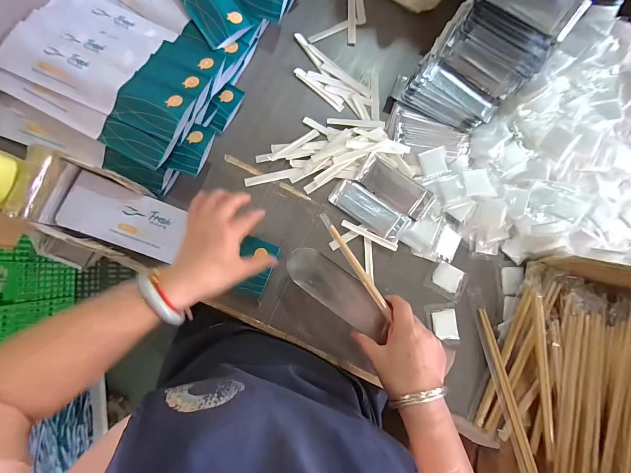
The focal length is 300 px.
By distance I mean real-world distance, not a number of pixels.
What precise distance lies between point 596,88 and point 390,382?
499 millimetres

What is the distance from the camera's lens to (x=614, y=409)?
1.312ft

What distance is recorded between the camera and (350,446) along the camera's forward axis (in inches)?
9.69

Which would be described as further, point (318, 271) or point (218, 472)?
point (318, 271)

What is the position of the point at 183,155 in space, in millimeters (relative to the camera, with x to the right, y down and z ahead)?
(-183, -114, 414)

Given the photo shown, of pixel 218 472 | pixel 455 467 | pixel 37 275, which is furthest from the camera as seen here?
pixel 37 275

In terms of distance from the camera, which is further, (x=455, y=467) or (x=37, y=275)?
(x=37, y=275)

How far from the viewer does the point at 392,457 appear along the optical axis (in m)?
0.261

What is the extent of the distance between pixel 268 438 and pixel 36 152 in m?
0.435

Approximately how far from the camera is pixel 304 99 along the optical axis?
0.470 metres

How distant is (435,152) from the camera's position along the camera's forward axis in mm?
456

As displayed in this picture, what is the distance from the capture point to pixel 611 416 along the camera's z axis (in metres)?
0.399

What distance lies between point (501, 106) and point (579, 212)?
7.59 inches

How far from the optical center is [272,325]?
0.436 metres

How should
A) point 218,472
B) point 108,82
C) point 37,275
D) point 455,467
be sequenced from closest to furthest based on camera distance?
point 218,472 < point 455,467 < point 108,82 < point 37,275

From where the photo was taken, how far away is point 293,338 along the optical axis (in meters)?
0.436

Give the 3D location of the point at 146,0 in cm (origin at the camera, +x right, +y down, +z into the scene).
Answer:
(-24.9, -34.9, 43.9)

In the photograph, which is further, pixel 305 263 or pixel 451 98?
pixel 451 98

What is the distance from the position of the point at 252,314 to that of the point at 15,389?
248 millimetres

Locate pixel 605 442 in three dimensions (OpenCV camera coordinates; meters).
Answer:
(0.385, 0.275, 0.396)

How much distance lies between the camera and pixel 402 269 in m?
0.460

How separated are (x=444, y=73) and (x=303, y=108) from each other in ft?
0.728

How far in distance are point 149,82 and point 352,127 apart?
0.948ft
